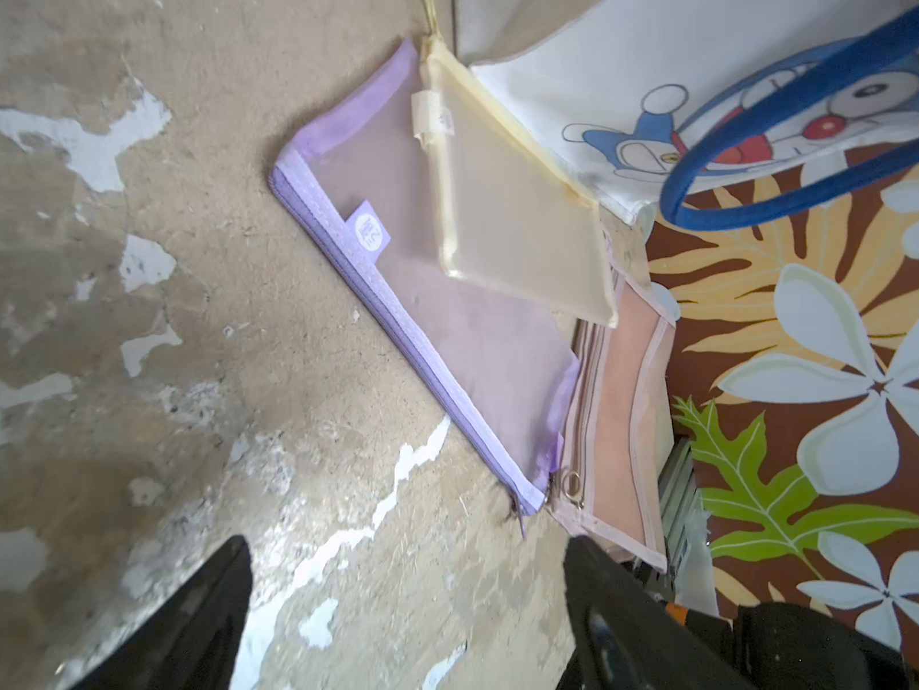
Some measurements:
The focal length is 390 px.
- left or right of the gripper, the canvas bag at (x=632, y=82)?
- right
- Left or right of the claw is the purple pouch?
- right
- What forward distance along the gripper's pointing direction separates the fingertips from the purple pouch?
- 13.5 centimeters
- How far in the gripper's pointing direction does the canvas bag at (x=632, y=82) lie beyond the fingertips?
- 19.7 centimeters
- For the canvas bag at (x=632, y=82), give the up-or-down offset from the gripper's boresight in the wrist image.
- up 11.2 centimeters
